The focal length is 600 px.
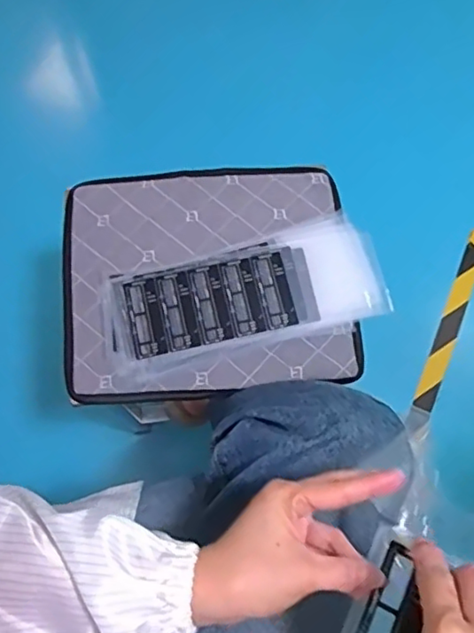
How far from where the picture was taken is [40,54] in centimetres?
176.2

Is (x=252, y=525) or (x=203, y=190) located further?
(x=203, y=190)

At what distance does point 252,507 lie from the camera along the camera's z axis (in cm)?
39.5

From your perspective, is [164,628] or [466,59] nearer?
[164,628]

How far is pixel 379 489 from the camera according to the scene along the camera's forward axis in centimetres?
39.5

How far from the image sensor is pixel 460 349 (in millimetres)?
1136

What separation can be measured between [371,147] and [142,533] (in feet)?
6.740

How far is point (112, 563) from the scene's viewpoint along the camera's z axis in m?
0.363

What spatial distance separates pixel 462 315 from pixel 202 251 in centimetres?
65.0

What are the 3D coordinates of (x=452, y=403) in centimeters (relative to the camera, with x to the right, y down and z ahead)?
(38.9, 15.5, 110.4)

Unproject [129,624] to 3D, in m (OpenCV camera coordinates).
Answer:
(-0.061, 0.174, 0.351)

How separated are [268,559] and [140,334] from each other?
335mm

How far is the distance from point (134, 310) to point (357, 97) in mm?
1716

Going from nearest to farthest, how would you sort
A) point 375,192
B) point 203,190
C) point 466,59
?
point 203,190 → point 466,59 → point 375,192

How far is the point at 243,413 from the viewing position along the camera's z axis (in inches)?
21.38

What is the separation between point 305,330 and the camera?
2.173 ft

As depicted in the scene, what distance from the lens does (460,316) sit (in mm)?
1148

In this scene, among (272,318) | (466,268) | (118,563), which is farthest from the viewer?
(466,268)

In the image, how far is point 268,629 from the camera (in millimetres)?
459

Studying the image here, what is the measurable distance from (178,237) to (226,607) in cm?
43.8

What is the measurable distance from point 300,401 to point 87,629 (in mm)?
245

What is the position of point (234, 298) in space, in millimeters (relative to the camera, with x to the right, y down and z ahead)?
(-3, -21, 664)

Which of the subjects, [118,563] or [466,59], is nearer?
[118,563]
